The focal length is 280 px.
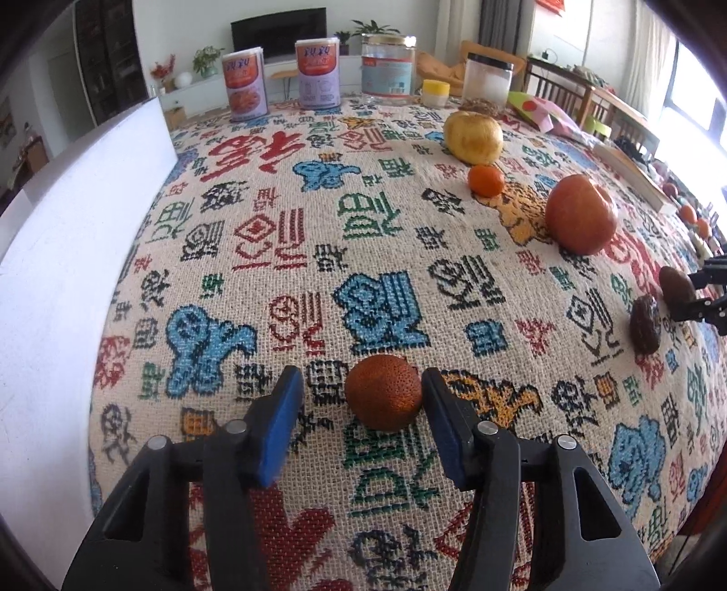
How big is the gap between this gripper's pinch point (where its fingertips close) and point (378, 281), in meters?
0.056

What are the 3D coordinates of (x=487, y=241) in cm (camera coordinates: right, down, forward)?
(9.2, -4.3, 18.4)

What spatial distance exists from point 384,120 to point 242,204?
0.239 meters

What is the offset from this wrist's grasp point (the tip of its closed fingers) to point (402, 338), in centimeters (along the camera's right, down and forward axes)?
(2.2, -1.6, 0.9)

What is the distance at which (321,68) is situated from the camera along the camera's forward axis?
0.969 ft

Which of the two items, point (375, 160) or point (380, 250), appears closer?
point (380, 250)

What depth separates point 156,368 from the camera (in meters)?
0.125

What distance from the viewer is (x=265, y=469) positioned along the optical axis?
0.063 meters

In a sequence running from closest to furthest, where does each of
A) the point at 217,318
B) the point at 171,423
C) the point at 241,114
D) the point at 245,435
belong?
the point at 245,435 → the point at 171,423 → the point at 217,318 → the point at 241,114

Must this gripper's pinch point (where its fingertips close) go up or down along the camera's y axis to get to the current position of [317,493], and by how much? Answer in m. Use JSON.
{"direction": "down", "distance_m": 0.046}

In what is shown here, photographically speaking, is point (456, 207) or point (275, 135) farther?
point (275, 135)

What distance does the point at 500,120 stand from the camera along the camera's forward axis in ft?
1.243

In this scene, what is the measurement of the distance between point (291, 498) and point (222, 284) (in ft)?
0.415

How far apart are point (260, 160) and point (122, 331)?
0.691ft

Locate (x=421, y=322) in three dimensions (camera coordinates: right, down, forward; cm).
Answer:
(3.3, 1.1, 14.5)

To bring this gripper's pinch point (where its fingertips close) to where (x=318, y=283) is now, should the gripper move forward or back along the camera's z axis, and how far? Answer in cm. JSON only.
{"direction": "forward", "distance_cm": 2.9}

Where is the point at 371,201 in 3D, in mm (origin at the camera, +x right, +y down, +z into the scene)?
(9, -76, 206)

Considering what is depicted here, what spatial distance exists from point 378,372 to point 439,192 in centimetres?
17.3

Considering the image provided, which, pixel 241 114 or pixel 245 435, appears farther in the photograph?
pixel 241 114

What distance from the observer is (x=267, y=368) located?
0.129 m

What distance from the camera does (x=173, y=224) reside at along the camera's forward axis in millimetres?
198

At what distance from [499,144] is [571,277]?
0.501 ft

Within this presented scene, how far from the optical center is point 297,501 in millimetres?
94

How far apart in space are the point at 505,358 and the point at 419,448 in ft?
0.212

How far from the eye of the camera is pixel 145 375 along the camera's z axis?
12.2 centimetres

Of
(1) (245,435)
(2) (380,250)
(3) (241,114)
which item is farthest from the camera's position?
(3) (241,114)

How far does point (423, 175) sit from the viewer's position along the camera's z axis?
22.6cm
